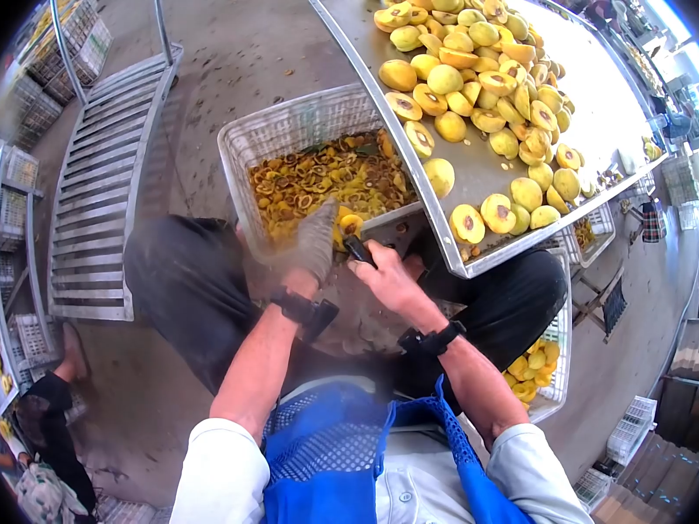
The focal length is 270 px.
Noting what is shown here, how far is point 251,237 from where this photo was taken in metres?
0.52

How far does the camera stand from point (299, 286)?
37.4 cm

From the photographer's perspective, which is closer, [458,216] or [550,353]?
[458,216]

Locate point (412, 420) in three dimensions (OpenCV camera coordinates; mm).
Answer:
(92, 231, 335)

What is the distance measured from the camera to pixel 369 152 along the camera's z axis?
2.703ft

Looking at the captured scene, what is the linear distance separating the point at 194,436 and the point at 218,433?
0.128ft

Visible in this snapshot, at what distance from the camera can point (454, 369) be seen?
0.34m

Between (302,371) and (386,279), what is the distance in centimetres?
20.2

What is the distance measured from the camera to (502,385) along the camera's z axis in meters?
0.31

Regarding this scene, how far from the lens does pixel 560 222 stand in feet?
1.34

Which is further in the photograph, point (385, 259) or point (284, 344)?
point (385, 259)

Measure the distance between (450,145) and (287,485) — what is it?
0.56m

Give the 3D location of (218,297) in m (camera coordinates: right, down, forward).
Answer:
(-0.176, 0.047, 0.328)

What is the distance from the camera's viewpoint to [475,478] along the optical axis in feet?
0.53

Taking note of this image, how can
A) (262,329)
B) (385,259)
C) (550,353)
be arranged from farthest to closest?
(550,353) → (385,259) → (262,329)

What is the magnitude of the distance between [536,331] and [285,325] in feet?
1.34

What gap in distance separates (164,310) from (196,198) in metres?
0.63

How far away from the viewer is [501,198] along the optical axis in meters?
0.41

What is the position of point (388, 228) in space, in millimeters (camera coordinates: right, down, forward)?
(120, -102, 819)

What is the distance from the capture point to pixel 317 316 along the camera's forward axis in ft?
1.31

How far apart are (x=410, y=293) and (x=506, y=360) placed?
0.795 ft

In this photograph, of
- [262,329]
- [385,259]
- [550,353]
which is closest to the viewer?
[262,329]
